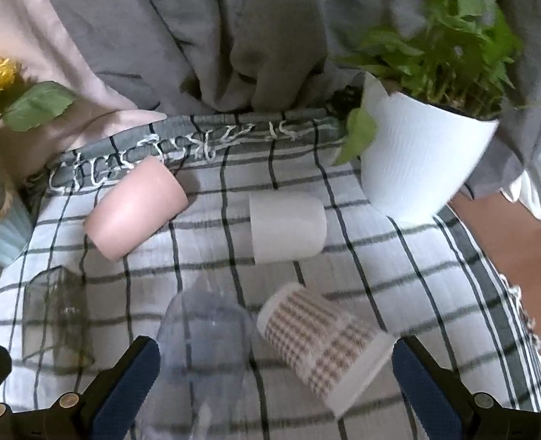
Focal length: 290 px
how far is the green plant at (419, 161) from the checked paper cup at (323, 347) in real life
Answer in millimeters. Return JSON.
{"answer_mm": 182}
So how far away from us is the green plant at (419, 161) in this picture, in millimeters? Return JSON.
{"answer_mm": 240}
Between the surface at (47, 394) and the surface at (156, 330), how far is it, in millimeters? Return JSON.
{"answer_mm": 148}
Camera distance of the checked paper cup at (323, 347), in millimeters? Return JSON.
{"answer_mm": 174}
